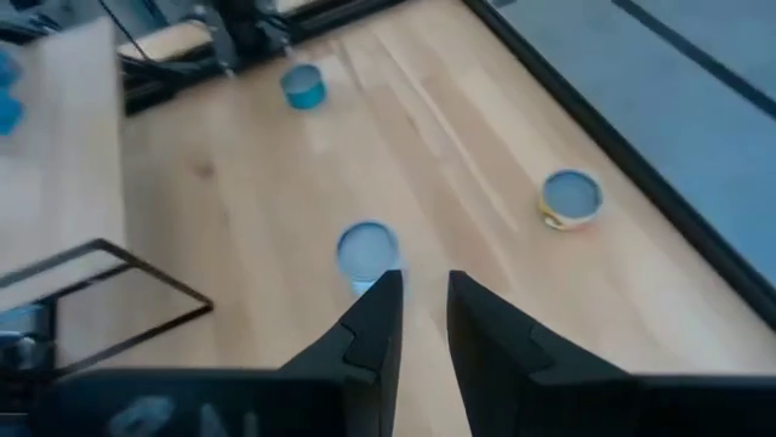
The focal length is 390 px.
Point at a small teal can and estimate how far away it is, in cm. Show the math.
Pixel: (303, 85)
Edge pixels: (297, 66), (309, 108)
Span in pixels = √((309 - 297)² + (108 - 66)²) = 44 px
Real span ≈ 7.0 cm
Distance from the camera = focal length · real span / span in pixels = 390 · 7.0 / 44 = 62.0 cm
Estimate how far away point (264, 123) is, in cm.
60.2
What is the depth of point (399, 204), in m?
0.498
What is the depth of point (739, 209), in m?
1.322
